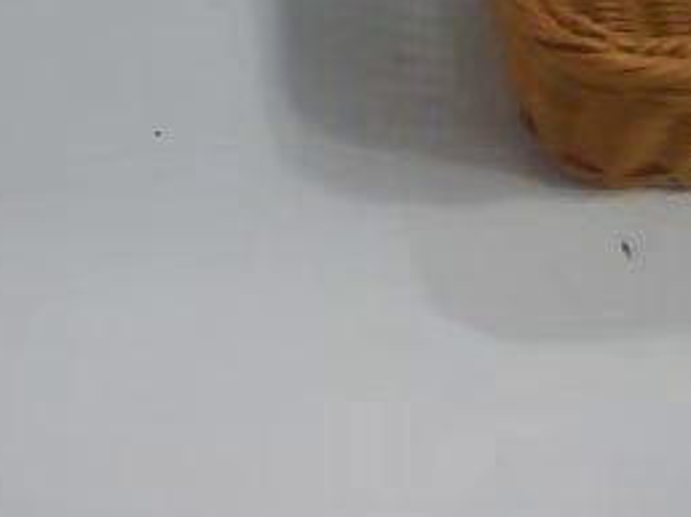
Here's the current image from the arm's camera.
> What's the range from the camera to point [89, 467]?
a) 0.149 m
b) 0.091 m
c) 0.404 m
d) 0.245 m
c)
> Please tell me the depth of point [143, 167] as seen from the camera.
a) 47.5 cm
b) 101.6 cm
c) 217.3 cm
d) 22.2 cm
a)
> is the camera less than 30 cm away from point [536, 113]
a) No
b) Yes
a)
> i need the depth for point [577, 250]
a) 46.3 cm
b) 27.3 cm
a)
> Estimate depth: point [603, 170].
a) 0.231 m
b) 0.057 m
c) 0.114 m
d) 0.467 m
d)
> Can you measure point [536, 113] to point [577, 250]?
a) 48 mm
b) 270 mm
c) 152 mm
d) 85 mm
a)
